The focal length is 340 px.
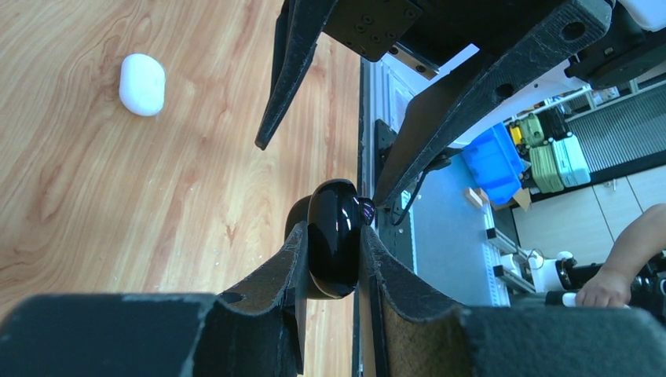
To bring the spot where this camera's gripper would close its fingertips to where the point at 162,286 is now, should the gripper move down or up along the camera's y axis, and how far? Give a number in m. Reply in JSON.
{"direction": "down", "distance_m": 0.068}

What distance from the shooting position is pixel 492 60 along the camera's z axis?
0.142 metres

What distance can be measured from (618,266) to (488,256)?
11.77 inches

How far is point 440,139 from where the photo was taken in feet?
0.528

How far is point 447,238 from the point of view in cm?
76.3

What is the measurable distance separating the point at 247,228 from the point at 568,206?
14.345 feet

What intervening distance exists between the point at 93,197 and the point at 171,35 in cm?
22.2

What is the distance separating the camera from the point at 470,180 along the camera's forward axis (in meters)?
1.006

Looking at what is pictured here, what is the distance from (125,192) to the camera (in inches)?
12.11

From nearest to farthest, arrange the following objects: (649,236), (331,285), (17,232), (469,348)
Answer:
(469,348), (331,285), (17,232), (649,236)

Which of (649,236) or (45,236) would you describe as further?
(649,236)

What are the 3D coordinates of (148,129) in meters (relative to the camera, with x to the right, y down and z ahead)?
(-0.194, -0.064, 0.343)

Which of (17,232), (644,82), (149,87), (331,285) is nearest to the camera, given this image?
(331,285)

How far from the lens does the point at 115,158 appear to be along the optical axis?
1.021 ft

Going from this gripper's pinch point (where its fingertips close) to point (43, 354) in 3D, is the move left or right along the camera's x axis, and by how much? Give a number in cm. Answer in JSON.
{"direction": "left", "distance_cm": 2.5}

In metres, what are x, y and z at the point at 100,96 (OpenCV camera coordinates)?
(-0.227, -0.091, 0.320)

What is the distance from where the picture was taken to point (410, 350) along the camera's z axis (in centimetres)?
5.2

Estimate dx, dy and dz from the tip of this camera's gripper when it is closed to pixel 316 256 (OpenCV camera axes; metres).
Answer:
(-0.008, 0.009, -0.011)

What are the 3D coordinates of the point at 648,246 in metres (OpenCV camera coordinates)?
(0.765, 0.135, 0.831)

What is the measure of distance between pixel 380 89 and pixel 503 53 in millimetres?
653

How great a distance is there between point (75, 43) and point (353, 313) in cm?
43.8

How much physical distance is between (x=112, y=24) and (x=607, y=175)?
4.603 m

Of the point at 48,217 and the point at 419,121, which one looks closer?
the point at 419,121

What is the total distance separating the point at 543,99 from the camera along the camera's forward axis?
0.436 meters

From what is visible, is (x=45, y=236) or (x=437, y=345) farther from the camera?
(x=45, y=236)

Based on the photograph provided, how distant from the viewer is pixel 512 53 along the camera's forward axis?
5.28 inches

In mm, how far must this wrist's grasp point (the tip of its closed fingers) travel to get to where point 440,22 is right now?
114
